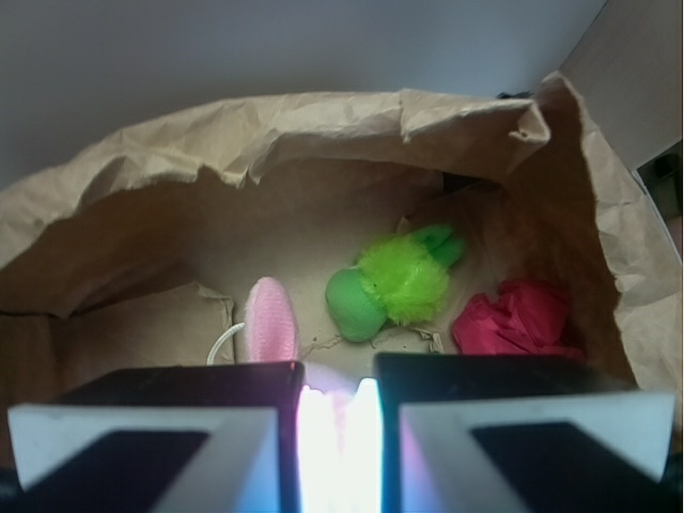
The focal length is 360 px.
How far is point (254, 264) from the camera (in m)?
0.21
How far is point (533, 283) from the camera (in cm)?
16.5
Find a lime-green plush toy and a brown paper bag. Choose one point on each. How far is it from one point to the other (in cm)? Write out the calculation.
Lime-green plush toy: at (398, 282), depth ≈ 16.4 cm
Brown paper bag: at (221, 195), depth ≈ 18.0 cm
Gap across the image ≈ 9.7 cm
Depth gap = 18.0 − 16.4 = 1.6 cm
Total distance = √(gap across the image² + depth gap²) = √(9.7² + 1.6²) = 9.8 cm
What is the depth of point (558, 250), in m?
0.17
